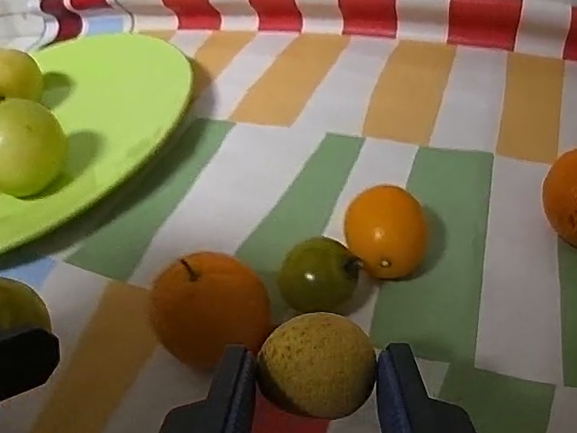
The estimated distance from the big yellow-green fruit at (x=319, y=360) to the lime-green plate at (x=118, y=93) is 265mm.
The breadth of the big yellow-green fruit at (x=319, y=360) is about 26mm.
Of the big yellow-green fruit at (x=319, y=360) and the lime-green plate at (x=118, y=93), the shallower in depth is the big yellow-green fruit.
